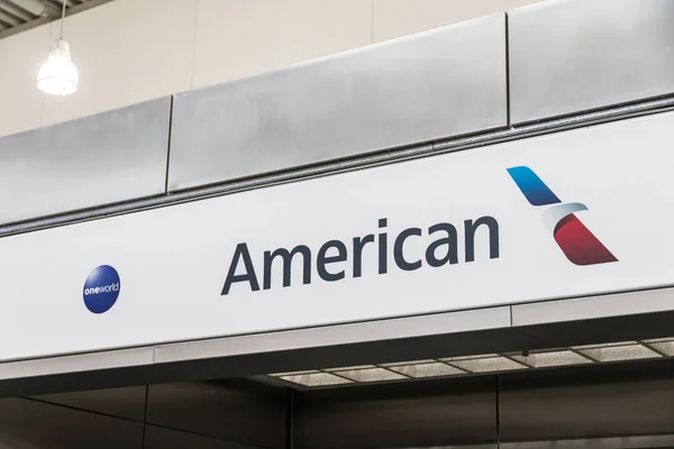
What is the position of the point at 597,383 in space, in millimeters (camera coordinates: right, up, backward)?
(1495, -914, -10497)

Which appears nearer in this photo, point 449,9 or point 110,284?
point 110,284

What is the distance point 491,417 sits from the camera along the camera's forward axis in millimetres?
11040

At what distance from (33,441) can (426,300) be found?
447 cm

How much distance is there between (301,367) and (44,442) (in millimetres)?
3549

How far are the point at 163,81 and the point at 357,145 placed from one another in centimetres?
511

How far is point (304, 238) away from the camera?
19.7ft

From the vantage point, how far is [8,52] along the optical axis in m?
12.6

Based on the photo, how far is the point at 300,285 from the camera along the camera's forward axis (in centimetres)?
589

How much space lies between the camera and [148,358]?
6.38 metres

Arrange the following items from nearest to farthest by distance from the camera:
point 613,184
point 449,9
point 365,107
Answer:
point 613,184 → point 365,107 → point 449,9

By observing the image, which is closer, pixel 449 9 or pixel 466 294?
pixel 466 294

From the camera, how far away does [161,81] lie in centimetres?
1116

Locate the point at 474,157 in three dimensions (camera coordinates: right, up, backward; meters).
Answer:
(0.43, 0.21, -5.66)

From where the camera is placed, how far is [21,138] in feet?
25.8

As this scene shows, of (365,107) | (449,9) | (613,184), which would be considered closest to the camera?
(613,184)

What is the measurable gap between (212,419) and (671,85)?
6.75 meters

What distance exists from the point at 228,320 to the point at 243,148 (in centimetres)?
84

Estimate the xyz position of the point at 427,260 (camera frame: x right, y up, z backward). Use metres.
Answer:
(0.27, -0.11, -5.53)

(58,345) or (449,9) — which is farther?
(449,9)

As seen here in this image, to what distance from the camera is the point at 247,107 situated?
6786 mm

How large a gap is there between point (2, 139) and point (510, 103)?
3.04m

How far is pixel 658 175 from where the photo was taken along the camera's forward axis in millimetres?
5010
